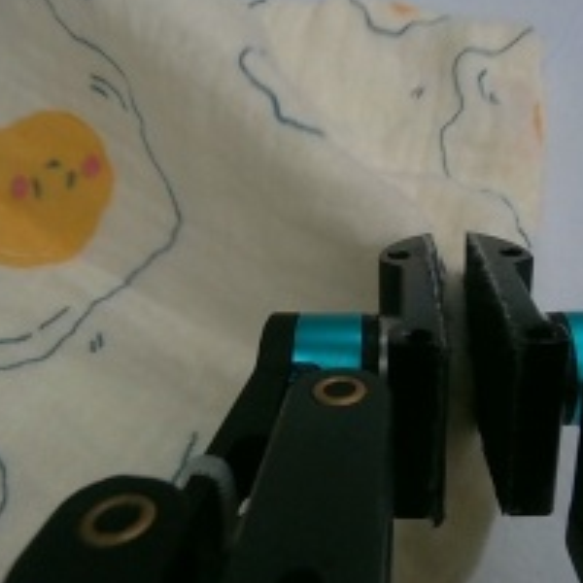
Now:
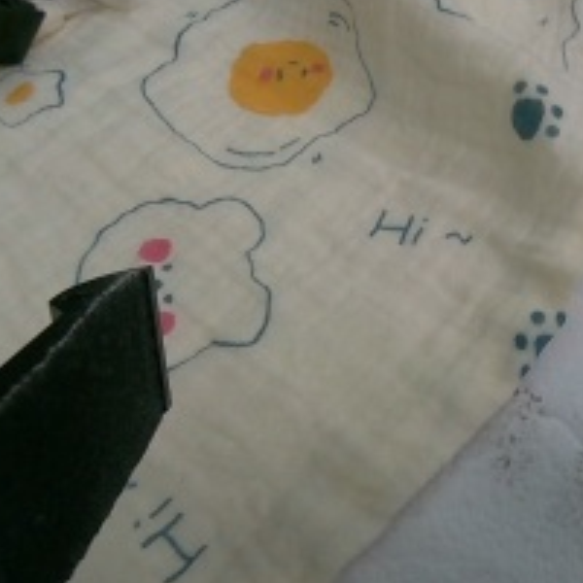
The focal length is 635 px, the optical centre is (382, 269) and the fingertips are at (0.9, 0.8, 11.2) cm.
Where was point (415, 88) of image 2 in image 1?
[245, 221]
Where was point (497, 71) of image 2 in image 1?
[365, 223]
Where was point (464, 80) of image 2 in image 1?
[322, 230]
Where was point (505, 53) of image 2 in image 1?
[374, 194]
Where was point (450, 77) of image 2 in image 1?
[300, 220]
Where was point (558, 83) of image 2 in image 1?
[434, 199]
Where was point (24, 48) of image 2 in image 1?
out of view
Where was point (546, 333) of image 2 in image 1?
out of view
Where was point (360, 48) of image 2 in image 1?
[147, 139]
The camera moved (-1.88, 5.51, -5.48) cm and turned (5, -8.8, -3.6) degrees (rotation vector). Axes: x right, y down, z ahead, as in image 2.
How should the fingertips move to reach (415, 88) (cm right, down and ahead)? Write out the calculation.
Match in image 1: (245, 221)
Lens distortion: small
Corrected for the turn = (245, 221) rotated by (-5, 8.8, 3.6) degrees = (346, 272)
Disparity in y = 272 − 88 = 184 px
Pixels from centre = 272 − 269 = 3 px
Depth = (focal length × move down − pixels from centre × move ahead) / disparity = (635 × 5.51 − 3 × (-5.48)) / 184 = (3498.85 − (-16.44)) / 184 = 3515.29 / 184 = 19.1 cm
Right of the camera = (x − centre x) × depth / focal length = (415 − 382) × 19.1 / 635 = 1.0 cm
Down from the camera = (y − centre y) × depth / focal length = (88 − 269) × 19.1 / 635 = -5.4 cm
From the fingertips = (right, down, depth) − fingertips = (1.0, -5.4, 19.1) − (0.9, 0.8, 11.2) = (0.1, -6.2, 7.9) cm
Would closing now pinch that exact spot? no
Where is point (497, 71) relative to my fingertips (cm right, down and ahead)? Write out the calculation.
Match in image 1: (365, 223)
Lens distortion: small
Corrected for the turn = (365, 223) rotated by (-5, 8.8, 3.6) degrees = (464, 281)
Disparity in y = 281 − 71 = 210 px
Pixels from centre = 281 − 269 = 12 px
Depth = (focal length × move down − pixels from centre × move ahead) / disparity = (635 × 5.51 − 12 × (-5.48)) / 210 = (3498.85 − (-65.76)) / 210 = 3564.61 / 210 = 17.0 cm
Right of the camera = (x − centre x) × depth / focal length = (497 − 382) × 17.0 / 635 = 3.1 cm
Down from the camera = (y − centre y) × depth / focal length = (71 − 269) × 17.0 / 635 = -5.3 cm
From the fingertips = (right, down, depth) − fingertips = (3.1, -5.3, 17.0) − (0.9, 0.8, 11.2) = (2.2, -6.1, 5.8) cm
Would closing now pinch that exact spot? no
